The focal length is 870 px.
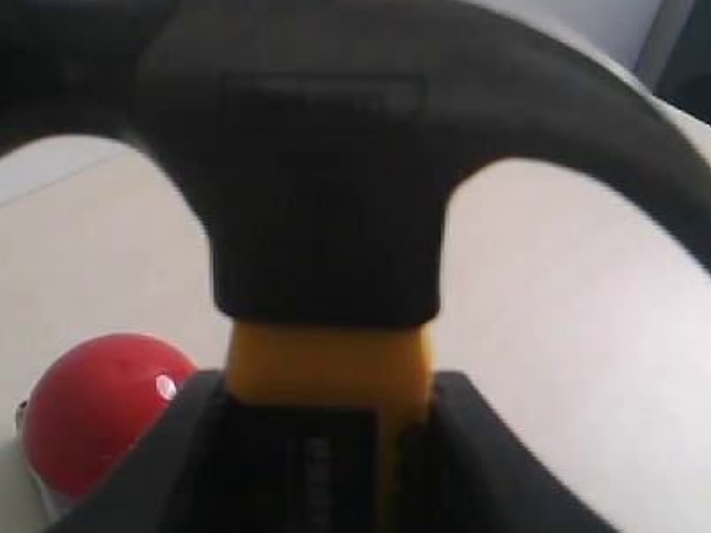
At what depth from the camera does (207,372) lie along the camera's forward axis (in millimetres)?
114

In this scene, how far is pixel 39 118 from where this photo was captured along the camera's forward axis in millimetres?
87

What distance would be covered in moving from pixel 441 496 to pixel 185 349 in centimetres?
43.6

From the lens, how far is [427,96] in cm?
8.2

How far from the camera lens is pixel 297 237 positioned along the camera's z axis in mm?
90

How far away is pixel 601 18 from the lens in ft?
3.722

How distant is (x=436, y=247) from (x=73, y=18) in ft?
0.141

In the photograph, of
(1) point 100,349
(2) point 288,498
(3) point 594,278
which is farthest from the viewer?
(3) point 594,278

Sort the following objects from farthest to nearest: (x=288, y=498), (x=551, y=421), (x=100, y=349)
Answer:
(x=551, y=421), (x=100, y=349), (x=288, y=498)

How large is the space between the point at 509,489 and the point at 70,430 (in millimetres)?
345

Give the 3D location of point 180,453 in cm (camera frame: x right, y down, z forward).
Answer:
(-1.8, 1.9, 9.2)

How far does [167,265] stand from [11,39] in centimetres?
49.1

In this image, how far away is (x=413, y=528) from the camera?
0.358 feet

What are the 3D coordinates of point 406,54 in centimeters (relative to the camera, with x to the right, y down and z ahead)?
(0.5, -2.0, 8.1)

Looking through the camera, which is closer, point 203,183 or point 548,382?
point 203,183

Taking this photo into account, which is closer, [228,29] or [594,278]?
[228,29]

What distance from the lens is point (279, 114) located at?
82mm

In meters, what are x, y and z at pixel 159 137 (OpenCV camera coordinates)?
(-0.019, -0.013, 0.084)

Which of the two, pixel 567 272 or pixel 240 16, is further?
pixel 567 272

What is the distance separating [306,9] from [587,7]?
107.9cm

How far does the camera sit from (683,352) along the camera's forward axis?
1.886 feet

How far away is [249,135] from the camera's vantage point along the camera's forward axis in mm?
83

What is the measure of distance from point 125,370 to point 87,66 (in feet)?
1.145
